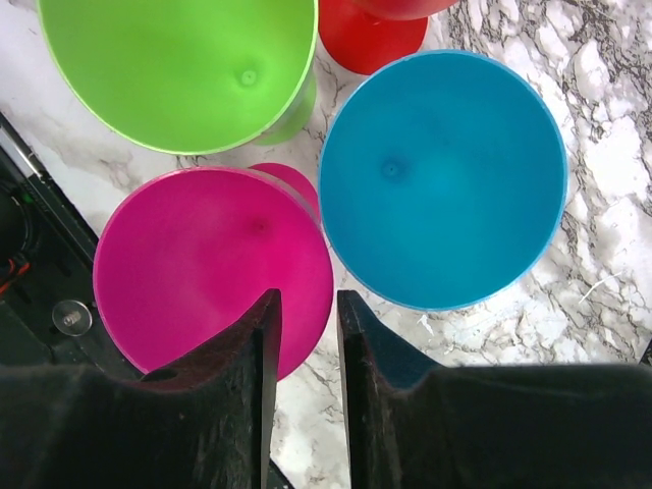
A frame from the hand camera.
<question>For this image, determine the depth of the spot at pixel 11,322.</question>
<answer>31.0 centimeters.</answer>
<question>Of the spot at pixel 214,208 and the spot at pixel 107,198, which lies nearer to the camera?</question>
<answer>The spot at pixel 214,208.</answer>
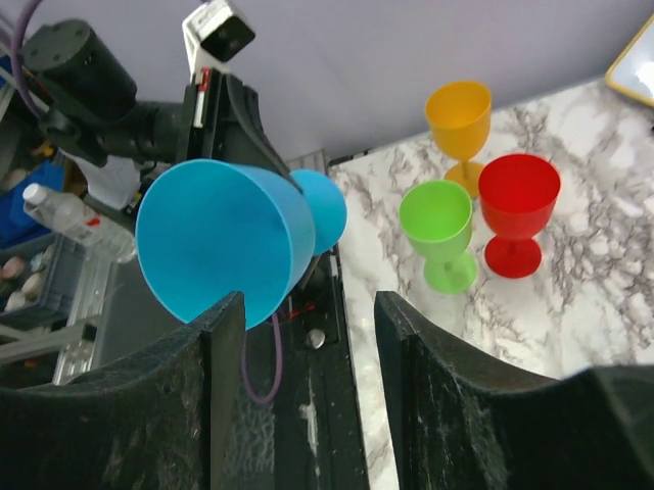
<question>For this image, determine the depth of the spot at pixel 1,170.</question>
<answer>235.2 centimeters.</answer>
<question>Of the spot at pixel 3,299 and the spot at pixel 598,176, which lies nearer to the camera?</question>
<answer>The spot at pixel 598,176.</answer>
